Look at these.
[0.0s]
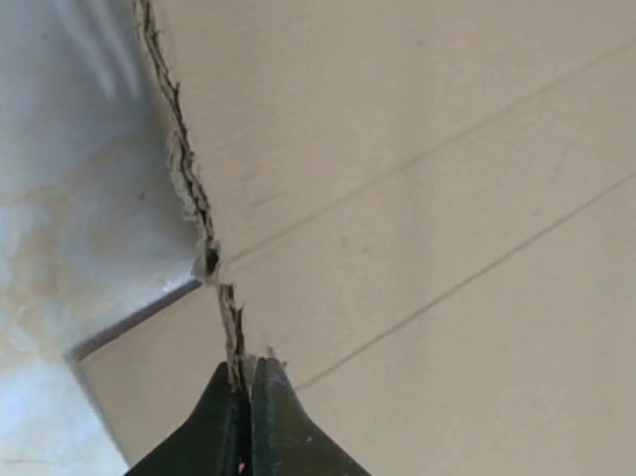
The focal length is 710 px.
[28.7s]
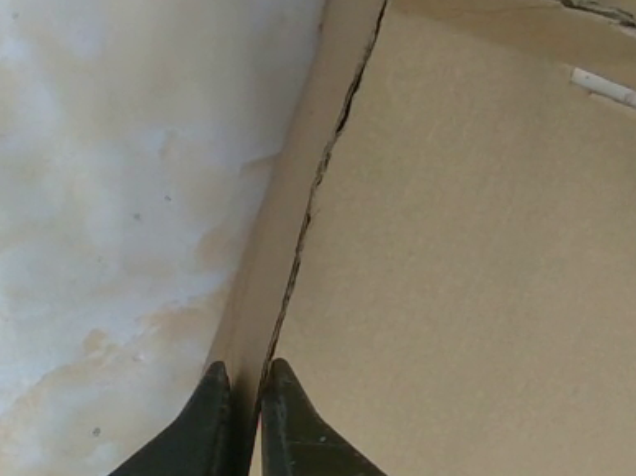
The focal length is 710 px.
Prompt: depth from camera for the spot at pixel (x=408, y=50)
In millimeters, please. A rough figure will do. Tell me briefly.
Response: 168 mm or so.

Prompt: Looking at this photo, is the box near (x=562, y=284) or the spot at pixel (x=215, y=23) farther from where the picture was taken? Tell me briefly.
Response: The box near (x=562, y=284) sits farther back.

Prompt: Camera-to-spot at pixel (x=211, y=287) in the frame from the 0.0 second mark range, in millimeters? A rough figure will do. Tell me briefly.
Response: The depth is 245 mm.

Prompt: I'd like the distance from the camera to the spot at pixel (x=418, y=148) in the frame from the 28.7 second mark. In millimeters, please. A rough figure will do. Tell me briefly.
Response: It's about 175 mm away.

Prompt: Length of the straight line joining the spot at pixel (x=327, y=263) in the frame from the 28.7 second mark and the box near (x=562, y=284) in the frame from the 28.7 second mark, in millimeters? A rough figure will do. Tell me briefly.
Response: That's roughly 65 mm.

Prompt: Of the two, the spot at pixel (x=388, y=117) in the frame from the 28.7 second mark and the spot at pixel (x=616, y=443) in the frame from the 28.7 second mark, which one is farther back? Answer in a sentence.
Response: That would be the spot at pixel (x=616, y=443) in the frame from the 28.7 second mark.

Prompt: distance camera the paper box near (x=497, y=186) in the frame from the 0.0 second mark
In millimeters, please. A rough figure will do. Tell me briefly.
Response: I'd estimate 311 mm.

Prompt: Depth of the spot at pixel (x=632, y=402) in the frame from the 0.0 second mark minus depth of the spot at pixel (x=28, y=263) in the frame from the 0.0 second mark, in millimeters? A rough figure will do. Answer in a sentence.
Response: The spot at pixel (x=632, y=402) in the frame from the 0.0 second mark is 174 mm farther back.

